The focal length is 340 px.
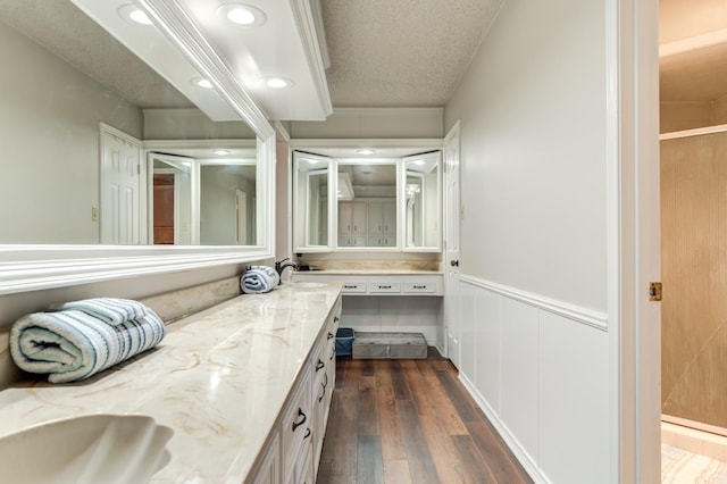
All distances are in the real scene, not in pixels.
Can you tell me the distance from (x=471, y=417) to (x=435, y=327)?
166cm

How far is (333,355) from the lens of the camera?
7.17 ft

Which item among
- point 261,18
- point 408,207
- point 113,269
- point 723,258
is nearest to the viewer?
point 113,269

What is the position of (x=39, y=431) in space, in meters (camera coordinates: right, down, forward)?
(-0.53, 0.31, 0.55)

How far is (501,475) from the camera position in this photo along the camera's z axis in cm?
165

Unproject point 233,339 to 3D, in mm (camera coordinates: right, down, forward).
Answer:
(-409, 306, 1063)

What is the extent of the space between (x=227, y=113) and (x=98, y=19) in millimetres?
971

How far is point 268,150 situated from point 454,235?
176 cm

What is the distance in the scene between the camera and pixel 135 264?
1085mm

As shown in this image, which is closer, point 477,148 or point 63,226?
point 63,226

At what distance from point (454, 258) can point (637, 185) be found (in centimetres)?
206

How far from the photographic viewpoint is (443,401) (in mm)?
2451

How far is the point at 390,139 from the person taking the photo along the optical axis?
143 inches

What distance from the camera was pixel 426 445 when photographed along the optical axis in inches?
74.9

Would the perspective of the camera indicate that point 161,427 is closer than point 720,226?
Yes

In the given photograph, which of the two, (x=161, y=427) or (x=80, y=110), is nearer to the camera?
(x=161, y=427)

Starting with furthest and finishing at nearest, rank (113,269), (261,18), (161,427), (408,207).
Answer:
1. (408,207)
2. (261,18)
3. (113,269)
4. (161,427)

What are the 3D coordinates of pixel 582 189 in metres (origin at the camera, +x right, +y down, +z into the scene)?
(0.82, -0.20, 1.26)

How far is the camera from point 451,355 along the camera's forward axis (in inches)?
128

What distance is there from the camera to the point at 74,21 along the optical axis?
85cm

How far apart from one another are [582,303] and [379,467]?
126 cm

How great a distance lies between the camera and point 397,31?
7.45 feet

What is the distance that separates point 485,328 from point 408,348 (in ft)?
4.22
